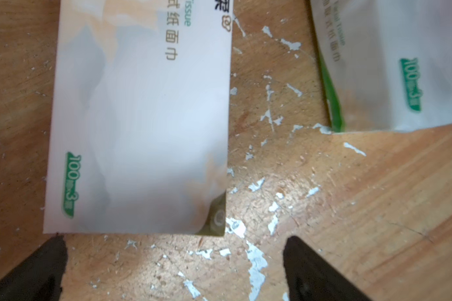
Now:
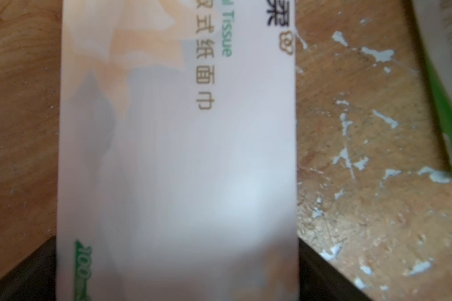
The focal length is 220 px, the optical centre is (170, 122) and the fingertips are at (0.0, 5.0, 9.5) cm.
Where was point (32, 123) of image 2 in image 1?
[13, 82]
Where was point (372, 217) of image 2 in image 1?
[284, 158]
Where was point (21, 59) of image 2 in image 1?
[2, 24]
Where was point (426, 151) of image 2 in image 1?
[318, 113]
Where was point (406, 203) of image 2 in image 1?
[305, 148]
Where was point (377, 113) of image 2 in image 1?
[289, 85]
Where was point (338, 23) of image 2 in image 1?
[266, 20]
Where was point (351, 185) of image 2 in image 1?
[272, 136]
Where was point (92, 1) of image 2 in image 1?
out of view
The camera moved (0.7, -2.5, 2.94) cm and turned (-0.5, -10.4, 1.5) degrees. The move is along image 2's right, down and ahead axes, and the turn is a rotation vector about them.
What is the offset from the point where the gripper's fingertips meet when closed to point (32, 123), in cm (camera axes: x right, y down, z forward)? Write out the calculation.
Match in image 1: (13, 82)
Lens distortion: small, but non-square pixels can throw off triangulation
Estimated depth ≈ 13.7 cm
Right of the camera = (x − centre x) × depth / focal length = (32 − 170) × 13.7 / 220 = -8.6 cm
Down from the camera = (y − centre y) × depth / focal length = (123 − 122) × 13.7 / 220 = 0.1 cm
From the fingertips = (right, down, depth) − fingertips = (-8.6, 0.1, 13.7) − (0.0, 5.0, 9.5) = (-8.6, -4.9, 4.2) cm
Between the fingers? no
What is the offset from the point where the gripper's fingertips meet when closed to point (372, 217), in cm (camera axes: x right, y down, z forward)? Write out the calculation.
Match in image 1: (284, 158)
Lens distortion: small
With the camera's turn undone = (284, 158) rotated by (0.5, 10.4, -1.5) degrees = (341, 156)
Shift in y = 156 − 217 = -61 px
Pixels from centre = 156 − 122 = 34 px
Depth = (focal length × move down − pixels from centre × move ahead) / shift = (220 × (-2.5) − 34 × 2.94) / (-61) = (-550 − 99.96) / (-61) = -649.96 / (-61) = 10.7 cm
Right of the camera ≈ 9.8 cm
Down from the camera ≈ 4.4 cm
From the fingertips = (right, down, depth) − fingertips = (9.8, 4.4, 10.7) − (0.0, 5.0, 9.5) = (9.8, -0.6, 1.2) cm
Between the fingers? no
